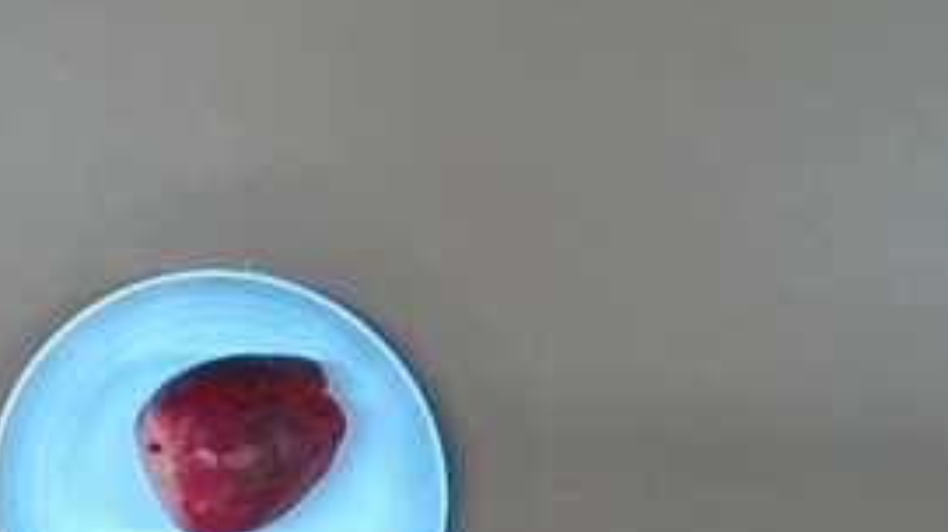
> Tapping the dark red apple on its right edge sends it which way, toward the centre or away from the centre of the image?
away from the centre
> Is it true that the dark red apple is anywhere but the left half of the image?
no
